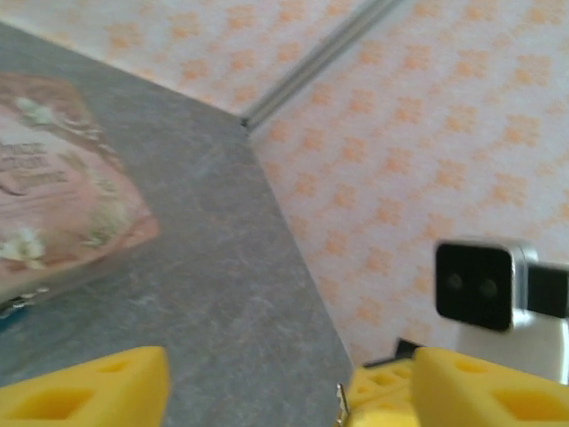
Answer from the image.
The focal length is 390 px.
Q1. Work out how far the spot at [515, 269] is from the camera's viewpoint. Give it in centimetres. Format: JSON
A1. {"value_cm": 17.3}

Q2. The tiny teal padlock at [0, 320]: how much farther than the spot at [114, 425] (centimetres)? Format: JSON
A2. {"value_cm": 20.2}

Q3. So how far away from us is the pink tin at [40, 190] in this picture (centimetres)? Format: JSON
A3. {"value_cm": 29.2}

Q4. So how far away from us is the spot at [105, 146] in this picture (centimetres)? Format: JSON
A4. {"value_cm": 36.6}

